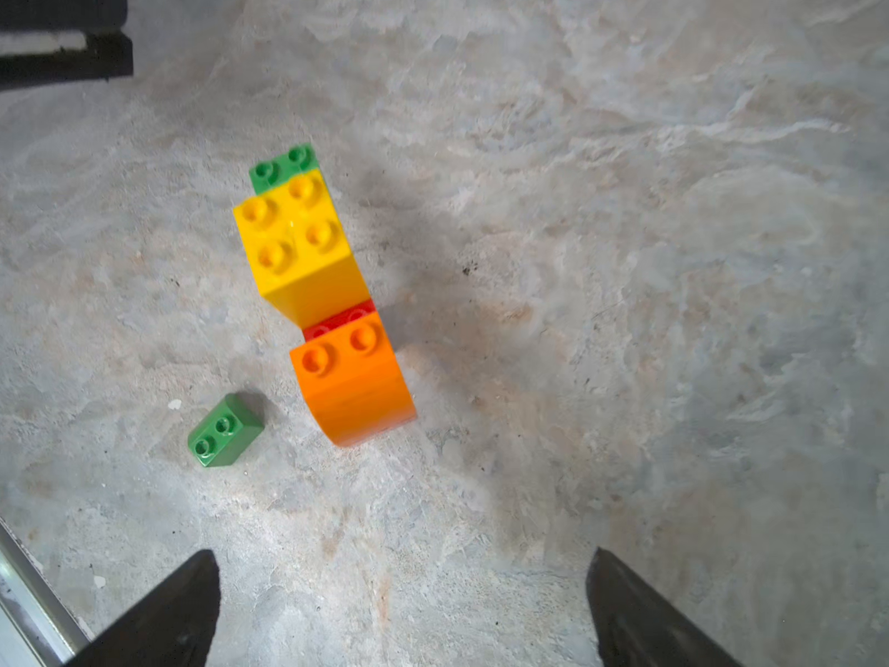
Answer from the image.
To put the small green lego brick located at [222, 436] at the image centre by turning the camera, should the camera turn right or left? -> left
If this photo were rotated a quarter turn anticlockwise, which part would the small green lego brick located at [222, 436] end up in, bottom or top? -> bottom
